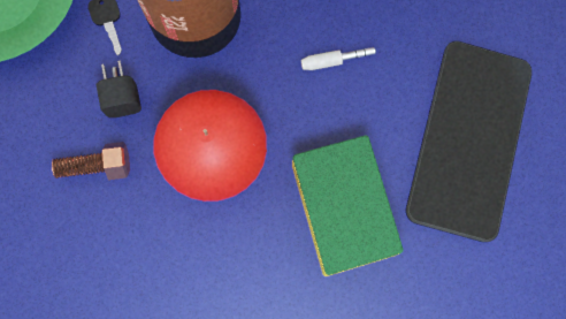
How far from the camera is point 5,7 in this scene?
62.5 cm

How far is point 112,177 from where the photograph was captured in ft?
1.931

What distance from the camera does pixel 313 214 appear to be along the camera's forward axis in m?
0.562

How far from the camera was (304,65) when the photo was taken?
2.006 ft

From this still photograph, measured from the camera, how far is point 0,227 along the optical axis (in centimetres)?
59.5

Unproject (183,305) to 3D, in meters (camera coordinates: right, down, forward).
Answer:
(-0.075, 0.111, 0.585)

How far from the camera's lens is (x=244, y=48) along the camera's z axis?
2.047ft

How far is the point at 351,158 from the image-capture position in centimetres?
57.1

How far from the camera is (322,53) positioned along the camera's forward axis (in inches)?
24.18

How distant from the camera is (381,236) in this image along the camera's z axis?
1.836ft
